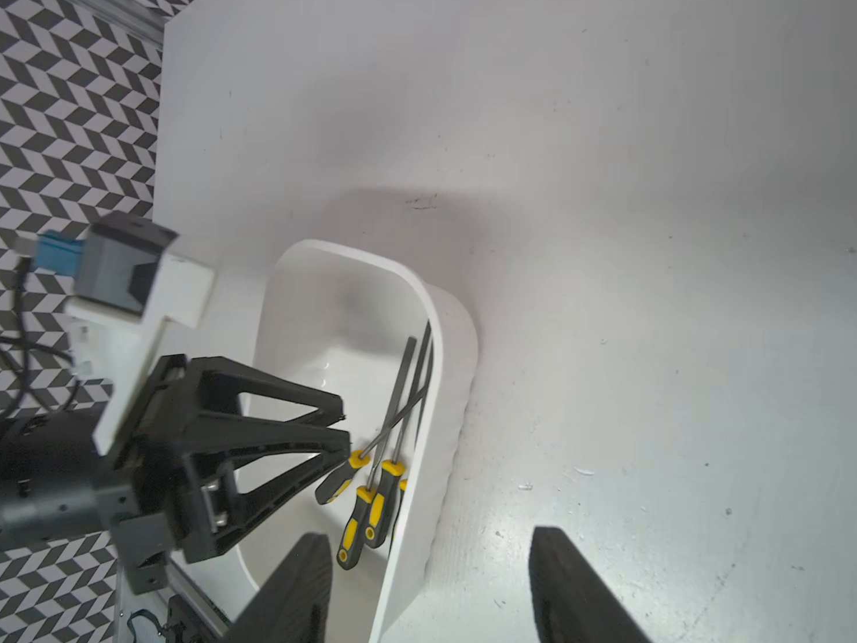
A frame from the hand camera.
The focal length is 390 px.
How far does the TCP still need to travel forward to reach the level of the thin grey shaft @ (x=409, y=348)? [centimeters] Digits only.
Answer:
18.0
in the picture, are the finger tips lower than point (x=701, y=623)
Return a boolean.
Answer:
False
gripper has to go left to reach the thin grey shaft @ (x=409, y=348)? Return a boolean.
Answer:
False
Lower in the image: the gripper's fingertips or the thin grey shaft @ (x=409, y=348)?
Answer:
The gripper's fingertips
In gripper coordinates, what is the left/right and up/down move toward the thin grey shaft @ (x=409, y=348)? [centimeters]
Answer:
right 1.3 and down 5.8
